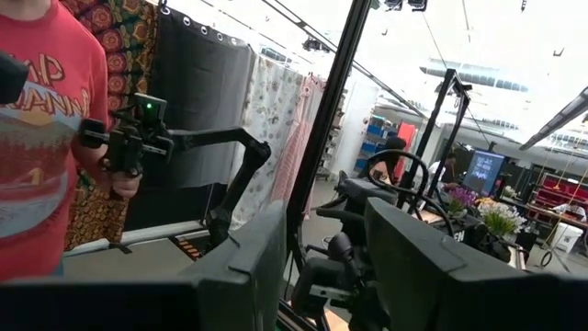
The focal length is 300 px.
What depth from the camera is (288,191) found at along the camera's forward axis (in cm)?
352.0

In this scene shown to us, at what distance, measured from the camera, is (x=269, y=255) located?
75 mm

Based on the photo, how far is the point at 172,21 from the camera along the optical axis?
217.7 centimetres

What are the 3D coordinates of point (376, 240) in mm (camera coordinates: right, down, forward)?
(27, 24, 96)

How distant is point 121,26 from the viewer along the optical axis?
1.841 metres

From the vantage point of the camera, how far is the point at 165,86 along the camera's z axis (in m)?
2.207

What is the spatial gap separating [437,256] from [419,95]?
5.406 metres

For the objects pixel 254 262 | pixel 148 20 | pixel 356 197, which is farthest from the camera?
pixel 148 20

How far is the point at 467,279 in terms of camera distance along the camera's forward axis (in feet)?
0.183

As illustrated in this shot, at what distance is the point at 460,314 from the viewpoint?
0.056m

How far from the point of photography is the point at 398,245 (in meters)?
0.080

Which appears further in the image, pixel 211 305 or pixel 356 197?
pixel 356 197

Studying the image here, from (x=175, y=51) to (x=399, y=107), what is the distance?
3.867m

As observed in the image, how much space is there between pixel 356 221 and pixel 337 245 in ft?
0.137

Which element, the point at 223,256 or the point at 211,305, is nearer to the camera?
the point at 211,305

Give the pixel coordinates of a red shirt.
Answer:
(38,119)

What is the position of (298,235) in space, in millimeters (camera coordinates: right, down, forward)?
(14, 175, 731)
